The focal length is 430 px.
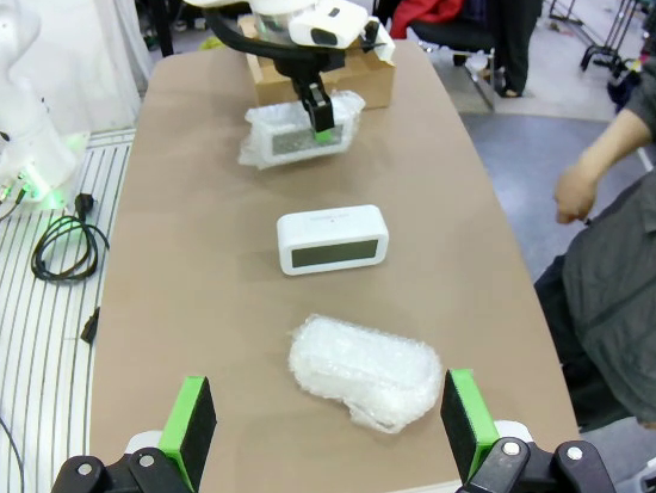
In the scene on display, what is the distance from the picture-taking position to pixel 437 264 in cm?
58.4

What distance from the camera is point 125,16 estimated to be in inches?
69.62

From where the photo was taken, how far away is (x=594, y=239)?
60.8 centimetres

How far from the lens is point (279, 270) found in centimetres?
57.1

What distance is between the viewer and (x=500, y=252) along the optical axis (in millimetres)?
599

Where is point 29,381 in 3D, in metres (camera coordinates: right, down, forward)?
(-0.503, 0.223, 0.586)

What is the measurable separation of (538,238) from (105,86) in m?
2.074

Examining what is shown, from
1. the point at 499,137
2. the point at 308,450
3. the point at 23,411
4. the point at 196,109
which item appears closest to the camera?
the point at 308,450

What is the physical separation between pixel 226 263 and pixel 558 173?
1.993 m

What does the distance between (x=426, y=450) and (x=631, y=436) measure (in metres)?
1.437

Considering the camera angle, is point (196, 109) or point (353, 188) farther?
point (196, 109)

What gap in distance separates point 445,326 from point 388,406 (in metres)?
0.170

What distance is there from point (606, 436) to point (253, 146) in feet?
5.153

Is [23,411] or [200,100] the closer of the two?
[23,411]

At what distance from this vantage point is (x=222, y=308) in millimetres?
536

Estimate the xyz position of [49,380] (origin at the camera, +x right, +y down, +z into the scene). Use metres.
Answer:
(-0.458, 0.217, 0.589)

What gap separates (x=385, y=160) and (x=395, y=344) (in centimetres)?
35.6

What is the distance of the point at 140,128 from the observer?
0.734 m

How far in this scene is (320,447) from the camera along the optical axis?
0.443 metres

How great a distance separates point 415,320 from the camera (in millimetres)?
535

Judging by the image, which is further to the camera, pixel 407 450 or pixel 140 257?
pixel 140 257

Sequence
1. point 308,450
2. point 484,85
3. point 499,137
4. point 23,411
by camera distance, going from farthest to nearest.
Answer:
point 484,85
point 499,137
point 23,411
point 308,450

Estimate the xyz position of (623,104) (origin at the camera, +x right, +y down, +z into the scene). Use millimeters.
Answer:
(1975, -964, 2335)
